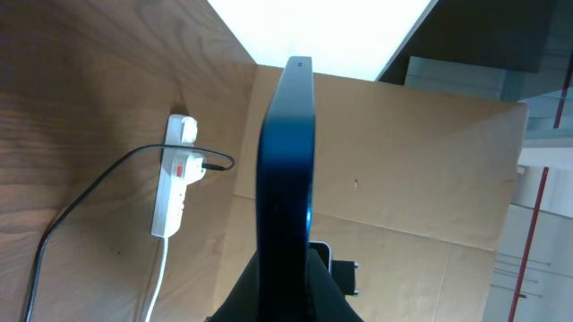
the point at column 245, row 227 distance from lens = 900 mm.
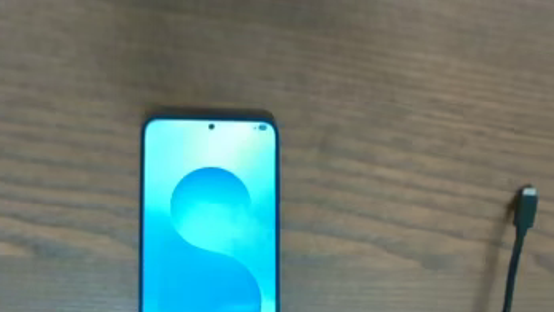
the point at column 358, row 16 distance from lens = 318 mm.
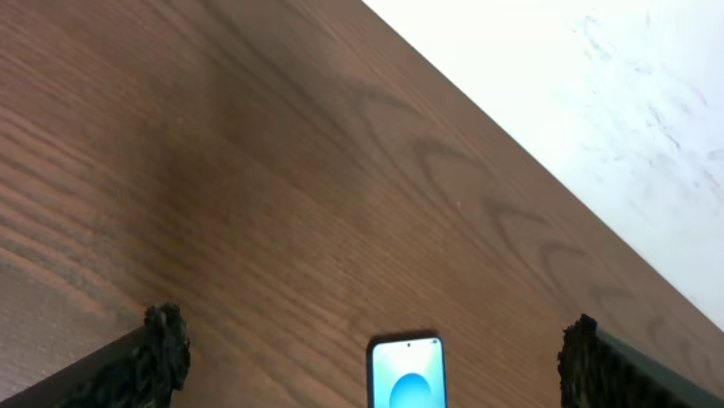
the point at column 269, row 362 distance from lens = 310 mm.
